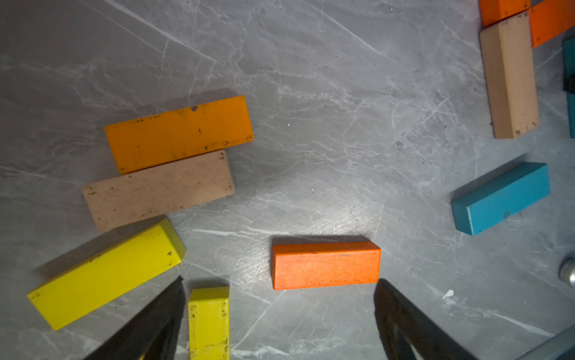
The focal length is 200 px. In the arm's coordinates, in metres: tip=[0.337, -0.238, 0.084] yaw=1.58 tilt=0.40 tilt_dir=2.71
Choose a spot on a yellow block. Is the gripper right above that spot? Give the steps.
Yellow block: pixel (118, 269)
Spot straight below the gripper: (267, 235)
Gap right in the picture ≈ -0.098 m
Gap up in the picture ≈ -0.008 m
Picture right, in the arm's axes = (cos(yaw), sin(yaw)) = (cos(1.58), sin(1.58)) = (-0.009, 1.000)
Picture up, in the arm's axes = (-sin(yaw), cos(yaw)) = (-1.000, -0.009)
Move = gap right · picture right + gap up · picture up = -0.098 · (-0.009, 1.000) + (-0.008) · (-1.000, -0.009) = (0.009, -0.098) m
Goal = tip + move = (0.337, -0.238) + (0.009, -0.098) = (0.346, -0.336) m
Distance to move = √(0.009² + (-0.098)²) = 0.098 m
Lined up (within 0.02 m)? 0.098 ≥ 0.02, so no
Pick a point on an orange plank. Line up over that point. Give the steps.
Orange plank: pixel (306, 265)
Spot straight below the gripper: (267, 235)
Gap right in the picture ≈ 0.028 m
Gap up in the picture ≈ -0.019 m
Picture right, in the arm's axes = (cos(yaw), sin(yaw)) = (cos(1.58), sin(1.58)) = (-0.009, 1.000)
Picture up, in the arm's axes = (-sin(yaw), cos(yaw)) = (-1.000, -0.009)
Move = gap right · picture right + gap up · picture up = 0.028 · (-0.009, 1.000) + (-0.019) · (-1.000, -0.009) = (0.019, 0.028) m
Goal = tip + move = (0.337, -0.238) + (0.019, 0.028) = (0.356, -0.210) m
Distance to move = √(0.019² + 0.028²) = 0.034 m
Lined up already (within 0.02 m)? 0.034 ≥ 0.02, so no
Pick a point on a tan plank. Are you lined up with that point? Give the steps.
Tan plank: pixel (162, 189)
Spot straight below the gripper: (267, 235)
Gap right in the picture ≈ -0.069 m
Gap up in the picture ≈ 0.040 m
Picture right, in the arm's axes = (cos(yaw), sin(yaw)) = (cos(1.58), sin(1.58)) = (-0.009, 1.000)
Picture up, in the arm's axes = (-sin(yaw), cos(yaw)) = (-1.000, -0.009)
Move = gap right · picture right + gap up · picture up = -0.069 · (-0.009, 1.000) + 0.040 · (-1.000, -0.009) = (-0.039, -0.069) m
Goal = tip + move = (0.337, -0.238) + (-0.039, -0.069) = (0.298, -0.307) m
Distance to move = √((-0.039)² + (-0.069)²) = 0.079 m
Lined up (within 0.02 m)? 0.079 ≥ 0.02, so no
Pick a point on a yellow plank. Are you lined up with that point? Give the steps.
Yellow plank: pixel (208, 305)
Spot straight below the gripper: (267, 235)
Gap right in the picture ≈ -0.044 m
Gap up in the picture ≈ -0.041 m
Picture right, in the arm's axes = (cos(yaw), sin(yaw)) = (cos(1.58), sin(1.58)) = (-0.009, 1.000)
Picture up, in the arm's axes = (-sin(yaw), cos(yaw)) = (-1.000, -0.009)
Move = gap right · picture right + gap up · picture up = -0.044 · (-0.009, 1.000) + (-0.041) · (-1.000, -0.009) = (0.041, -0.044) m
Goal = tip + move = (0.337, -0.238) + (0.041, -0.044) = (0.378, -0.282) m
Distance to move = √(0.041² + (-0.044)²) = 0.060 m
Lined up (within 0.02 m)? 0.060 ≥ 0.02, so no
